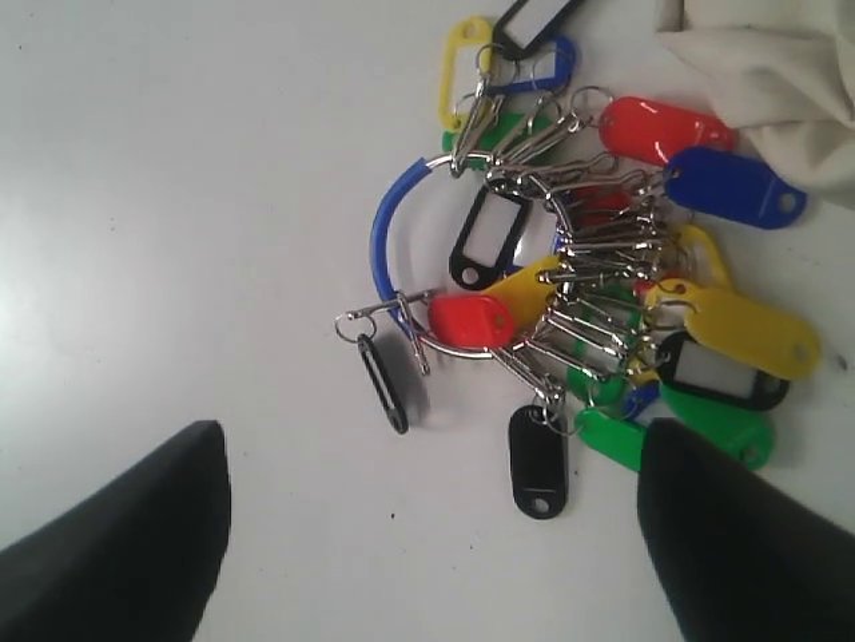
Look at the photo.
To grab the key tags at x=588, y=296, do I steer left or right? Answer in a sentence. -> From the hand's current position, the key tags at x=588, y=296 is to the right.
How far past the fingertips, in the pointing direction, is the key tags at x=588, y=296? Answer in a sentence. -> The approach depth from the fingertips to the key tags at x=588, y=296 is about 129 mm.
